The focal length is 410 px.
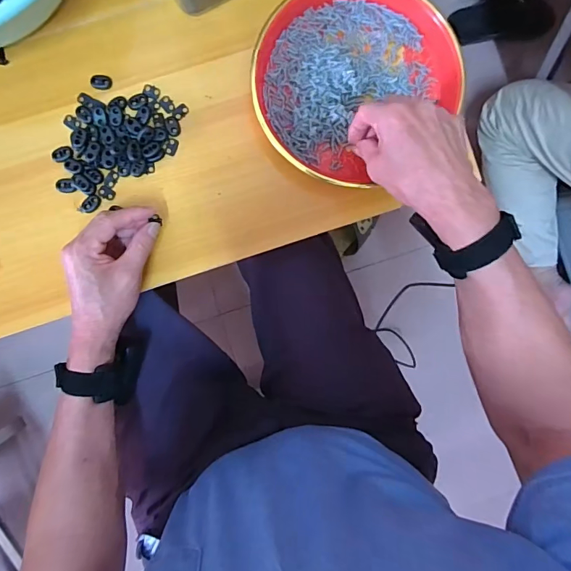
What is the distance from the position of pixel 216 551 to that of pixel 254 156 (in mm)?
373

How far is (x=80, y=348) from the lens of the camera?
372 millimetres

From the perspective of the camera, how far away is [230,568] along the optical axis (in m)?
0.295

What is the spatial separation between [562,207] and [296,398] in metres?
0.717

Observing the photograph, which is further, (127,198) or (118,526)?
(127,198)

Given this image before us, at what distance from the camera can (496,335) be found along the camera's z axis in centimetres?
37.5

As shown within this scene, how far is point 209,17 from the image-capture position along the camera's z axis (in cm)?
45.6

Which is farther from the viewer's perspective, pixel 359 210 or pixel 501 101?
pixel 501 101

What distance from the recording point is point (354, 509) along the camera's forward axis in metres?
0.320

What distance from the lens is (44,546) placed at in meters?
0.332

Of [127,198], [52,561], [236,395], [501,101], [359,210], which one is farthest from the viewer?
[501,101]

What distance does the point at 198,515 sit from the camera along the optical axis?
1.220 ft

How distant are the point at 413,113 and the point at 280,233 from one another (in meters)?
0.175

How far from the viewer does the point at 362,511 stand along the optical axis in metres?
0.318

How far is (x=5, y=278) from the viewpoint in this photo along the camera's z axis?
41.9 centimetres

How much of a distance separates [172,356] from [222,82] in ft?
1.052

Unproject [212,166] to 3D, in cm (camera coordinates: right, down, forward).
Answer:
(-8.4, -13.2, 44.5)

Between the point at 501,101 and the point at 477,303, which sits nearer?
the point at 477,303

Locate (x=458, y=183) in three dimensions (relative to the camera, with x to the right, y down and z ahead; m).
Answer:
(0.139, -0.086, 0.358)

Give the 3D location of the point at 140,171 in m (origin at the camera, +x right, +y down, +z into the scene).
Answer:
(-0.159, -0.124, 0.428)

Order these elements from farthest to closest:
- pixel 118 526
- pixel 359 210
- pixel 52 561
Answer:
pixel 359 210 → pixel 118 526 → pixel 52 561

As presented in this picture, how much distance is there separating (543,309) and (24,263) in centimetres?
49.8

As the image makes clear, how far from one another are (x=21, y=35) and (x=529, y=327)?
56.5 centimetres
